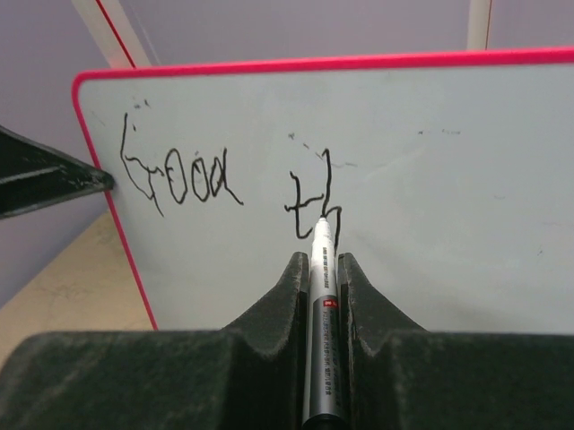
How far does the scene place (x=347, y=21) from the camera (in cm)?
54.8

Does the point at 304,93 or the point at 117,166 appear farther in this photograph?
the point at 117,166

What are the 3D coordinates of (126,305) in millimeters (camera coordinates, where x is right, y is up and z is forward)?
(-208, -119, 530)

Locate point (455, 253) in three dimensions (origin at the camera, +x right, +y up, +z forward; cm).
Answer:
(8.8, -2.0, 19.6)

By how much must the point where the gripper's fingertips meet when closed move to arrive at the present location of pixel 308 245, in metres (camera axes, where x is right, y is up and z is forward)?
(-0.001, 0.009, 0.100)

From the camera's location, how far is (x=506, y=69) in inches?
5.98

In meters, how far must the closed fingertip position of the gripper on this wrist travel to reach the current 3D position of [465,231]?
0.088

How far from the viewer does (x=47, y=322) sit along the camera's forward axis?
0.546 metres

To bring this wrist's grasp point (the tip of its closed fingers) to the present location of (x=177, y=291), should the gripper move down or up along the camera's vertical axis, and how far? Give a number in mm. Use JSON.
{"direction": "down", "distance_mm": 38}

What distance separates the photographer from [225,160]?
0.832 feet

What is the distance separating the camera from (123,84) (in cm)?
27.3

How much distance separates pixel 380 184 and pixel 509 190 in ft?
0.206

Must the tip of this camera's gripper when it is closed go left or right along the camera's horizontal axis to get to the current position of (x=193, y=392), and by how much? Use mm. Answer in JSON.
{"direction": "left", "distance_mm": 22}

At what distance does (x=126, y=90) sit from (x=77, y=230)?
508 mm

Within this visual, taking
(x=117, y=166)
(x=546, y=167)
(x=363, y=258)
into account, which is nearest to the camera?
(x=546, y=167)

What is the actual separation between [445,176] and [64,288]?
0.579 metres

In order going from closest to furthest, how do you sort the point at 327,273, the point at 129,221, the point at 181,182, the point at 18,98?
the point at 327,273
the point at 181,182
the point at 129,221
the point at 18,98

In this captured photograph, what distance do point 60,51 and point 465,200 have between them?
67.6cm

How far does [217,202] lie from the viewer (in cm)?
27.3

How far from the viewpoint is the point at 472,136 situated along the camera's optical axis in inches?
6.64

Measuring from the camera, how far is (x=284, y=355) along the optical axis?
0.042 m

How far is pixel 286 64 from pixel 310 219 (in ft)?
0.292

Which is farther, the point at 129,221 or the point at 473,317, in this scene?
the point at 129,221

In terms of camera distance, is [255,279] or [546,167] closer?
[546,167]

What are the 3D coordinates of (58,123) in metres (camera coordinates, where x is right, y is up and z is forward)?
(-0.357, 0.145, 0.653)

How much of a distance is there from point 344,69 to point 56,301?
55.3 centimetres

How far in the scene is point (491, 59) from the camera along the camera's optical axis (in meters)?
0.153
